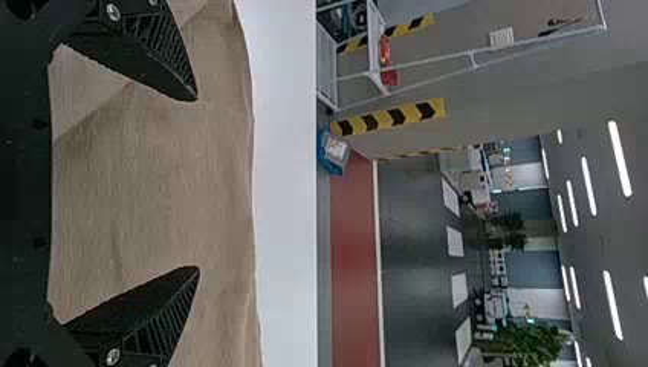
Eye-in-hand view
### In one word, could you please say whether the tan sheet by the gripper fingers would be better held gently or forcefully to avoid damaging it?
Gently

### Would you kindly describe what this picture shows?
The picture, turned on its side, shows two black ridged gripper fingers over a tan, fabric-like sheet at a white edge, with a large indoor space containing striped yellow and black markings, plants and equipment beyond.

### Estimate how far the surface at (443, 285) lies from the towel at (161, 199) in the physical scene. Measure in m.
5.83 m.

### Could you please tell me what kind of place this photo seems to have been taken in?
It appears to be a large indoor workspace or industrial hall with long ceiling lights.

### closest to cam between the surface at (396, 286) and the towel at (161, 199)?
The towel at (161, 199).

